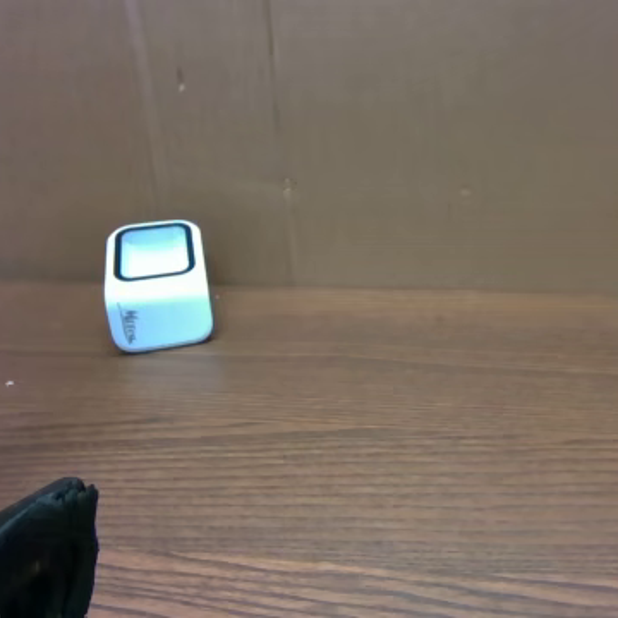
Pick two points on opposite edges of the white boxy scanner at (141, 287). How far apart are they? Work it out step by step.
Real size ≈ 8.7 cm
Endpoints: (105, 292), (206, 279)
Size in the image = √((206 − 105)² + (292 − 279)²) = 102 px
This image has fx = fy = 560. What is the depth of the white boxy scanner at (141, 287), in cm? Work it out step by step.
Distance from the camera = focal length × real size ÷ size in the image = 560 × 8.7 ÷ 102 = 47.8 cm
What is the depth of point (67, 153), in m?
0.614
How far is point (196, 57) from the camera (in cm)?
55.7
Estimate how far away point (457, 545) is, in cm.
31.4
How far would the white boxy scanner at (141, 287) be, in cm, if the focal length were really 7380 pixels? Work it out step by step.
Distance from the camera = focal length × real size ÷ size in the image = 7380 × 8.7 ÷ 102 = 629.5 cm
